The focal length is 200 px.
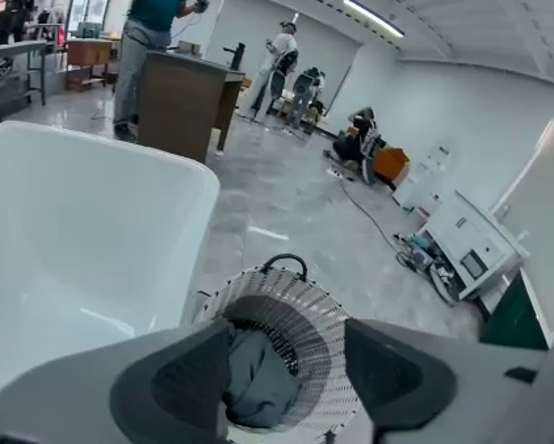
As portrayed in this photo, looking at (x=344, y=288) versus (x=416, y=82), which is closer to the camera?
(x=344, y=288)

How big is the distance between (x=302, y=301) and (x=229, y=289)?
0.707 feet

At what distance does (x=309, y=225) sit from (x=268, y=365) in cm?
115.5

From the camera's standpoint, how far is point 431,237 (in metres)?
2.06

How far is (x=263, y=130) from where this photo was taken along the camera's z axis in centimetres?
309.9

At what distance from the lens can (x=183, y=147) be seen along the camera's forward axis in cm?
113.6

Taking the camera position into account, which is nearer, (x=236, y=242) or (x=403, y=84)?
(x=236, y=242)

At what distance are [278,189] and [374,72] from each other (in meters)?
4.91

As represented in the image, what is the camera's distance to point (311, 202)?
179.6cm

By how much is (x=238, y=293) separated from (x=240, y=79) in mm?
1567

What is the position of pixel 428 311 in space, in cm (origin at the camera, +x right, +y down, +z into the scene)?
(118.0, 70.9, 123.4)

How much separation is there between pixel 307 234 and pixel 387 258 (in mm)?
802

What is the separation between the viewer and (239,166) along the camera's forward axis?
5.970ft

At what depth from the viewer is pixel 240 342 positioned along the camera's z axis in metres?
0.46

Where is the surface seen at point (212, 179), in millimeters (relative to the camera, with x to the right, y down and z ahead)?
(-148, -97, 435)

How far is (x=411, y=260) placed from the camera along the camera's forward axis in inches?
65.20

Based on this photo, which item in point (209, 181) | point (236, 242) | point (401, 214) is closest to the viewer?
point (209, 181)

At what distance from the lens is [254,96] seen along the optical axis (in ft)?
10.26

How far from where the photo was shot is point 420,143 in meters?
2.99

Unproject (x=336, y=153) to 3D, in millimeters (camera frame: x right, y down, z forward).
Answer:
(1042, -1218, 3288)

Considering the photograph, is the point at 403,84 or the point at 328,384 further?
the point at 403,84

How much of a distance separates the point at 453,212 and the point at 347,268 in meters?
1.70

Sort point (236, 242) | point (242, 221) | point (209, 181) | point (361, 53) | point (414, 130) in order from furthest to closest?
point (361, 53), point (414, 130), point (242, 221), point (236, 242), point (209, 181)
